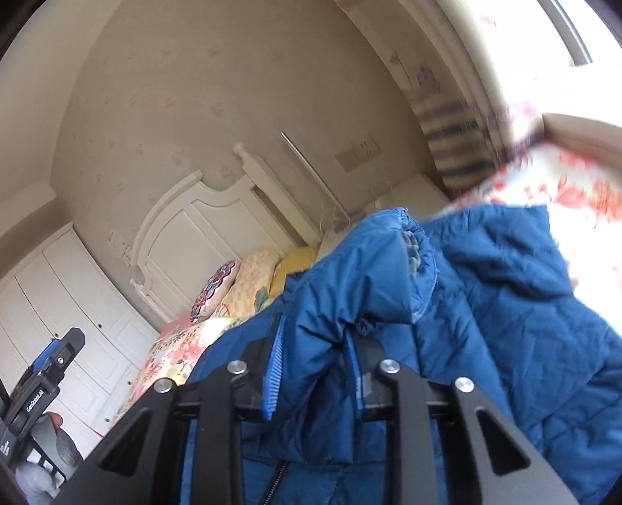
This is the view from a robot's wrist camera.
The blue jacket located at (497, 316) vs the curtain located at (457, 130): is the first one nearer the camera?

yes

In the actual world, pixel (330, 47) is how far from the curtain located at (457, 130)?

about 619 mm

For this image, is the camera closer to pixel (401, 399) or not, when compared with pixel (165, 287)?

yes

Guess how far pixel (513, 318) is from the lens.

about 116 mm

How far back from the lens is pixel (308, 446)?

about 150 mm

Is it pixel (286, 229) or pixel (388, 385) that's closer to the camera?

pixel (388, 385)

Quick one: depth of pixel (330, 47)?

about 748 mm

